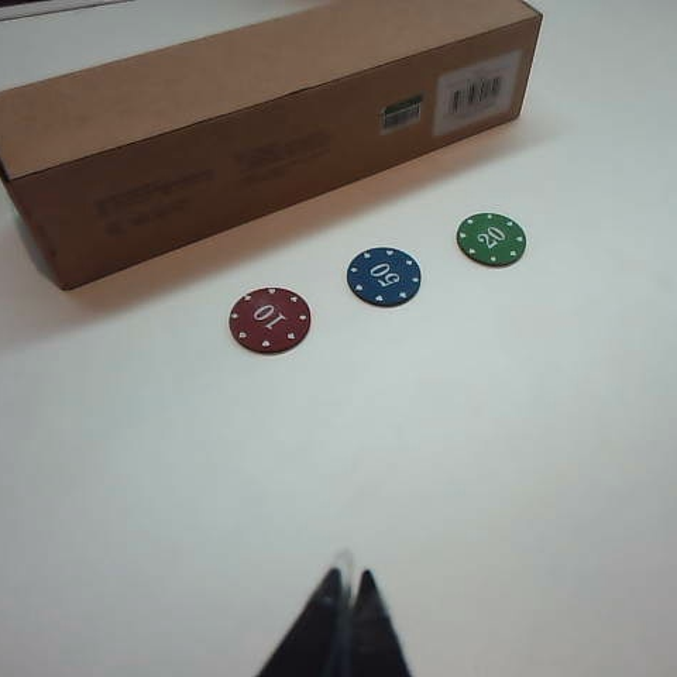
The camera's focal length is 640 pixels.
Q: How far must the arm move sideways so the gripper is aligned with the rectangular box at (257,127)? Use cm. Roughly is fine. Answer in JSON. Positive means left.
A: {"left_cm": 7}
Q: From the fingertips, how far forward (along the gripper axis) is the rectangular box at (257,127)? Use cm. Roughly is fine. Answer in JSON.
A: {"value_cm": 25}
